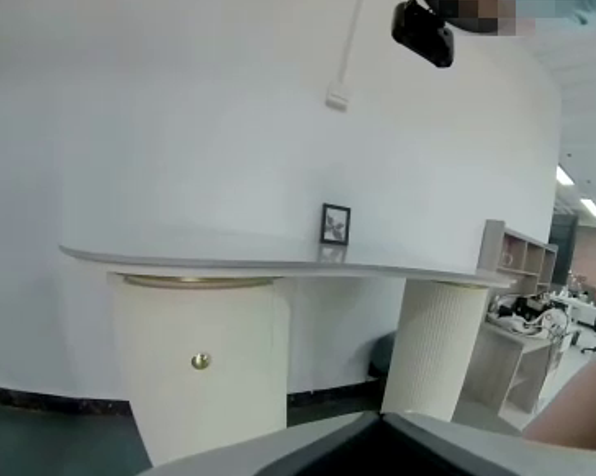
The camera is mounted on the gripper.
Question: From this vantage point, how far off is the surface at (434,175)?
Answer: 1065 mm

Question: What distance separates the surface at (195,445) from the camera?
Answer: 384 mm

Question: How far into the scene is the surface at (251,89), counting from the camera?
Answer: 882 mm

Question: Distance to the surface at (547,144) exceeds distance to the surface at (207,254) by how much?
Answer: 977 mm

